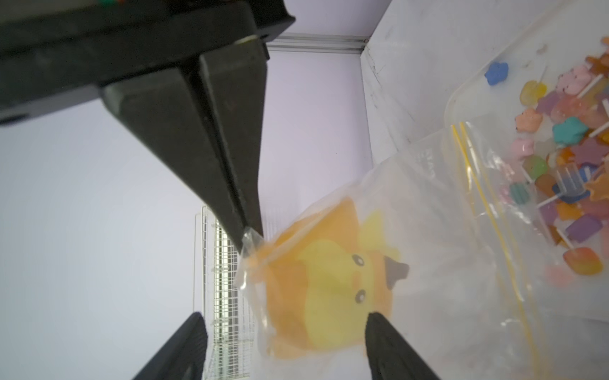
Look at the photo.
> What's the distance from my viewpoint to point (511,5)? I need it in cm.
29.8 centimeters
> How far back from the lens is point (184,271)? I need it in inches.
20.5 inches
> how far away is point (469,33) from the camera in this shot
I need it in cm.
35.3 centimeters
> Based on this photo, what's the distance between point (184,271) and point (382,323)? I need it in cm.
53.8 centimeters
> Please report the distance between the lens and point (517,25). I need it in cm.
29.2 centimeters
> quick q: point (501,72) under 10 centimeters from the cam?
Nope
